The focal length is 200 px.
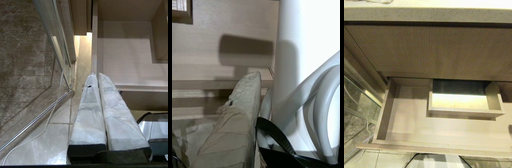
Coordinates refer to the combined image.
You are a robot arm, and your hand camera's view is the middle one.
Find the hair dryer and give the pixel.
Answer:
(311, 50)

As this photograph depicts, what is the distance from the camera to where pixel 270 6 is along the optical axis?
0.550 m

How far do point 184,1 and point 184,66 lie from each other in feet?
0.525

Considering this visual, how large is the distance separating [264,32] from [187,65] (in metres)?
0.218

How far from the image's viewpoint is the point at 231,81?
0.546m

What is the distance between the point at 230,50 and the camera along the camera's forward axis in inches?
21.50

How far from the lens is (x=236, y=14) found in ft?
1.751

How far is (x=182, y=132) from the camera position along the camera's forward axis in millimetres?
798

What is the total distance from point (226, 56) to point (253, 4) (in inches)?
6.06

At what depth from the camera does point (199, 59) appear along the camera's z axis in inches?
20.90

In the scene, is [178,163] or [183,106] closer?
[183,106]

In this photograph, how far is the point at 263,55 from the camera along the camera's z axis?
1.874 ft

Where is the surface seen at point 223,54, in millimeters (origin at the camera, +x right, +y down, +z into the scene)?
(-82, -79, 544)

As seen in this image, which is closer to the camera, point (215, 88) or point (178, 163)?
point (215, 88)

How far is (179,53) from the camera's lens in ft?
1.695

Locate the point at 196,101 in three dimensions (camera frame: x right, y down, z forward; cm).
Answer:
(-11.8, 3.5, 42.2)

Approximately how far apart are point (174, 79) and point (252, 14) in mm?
259
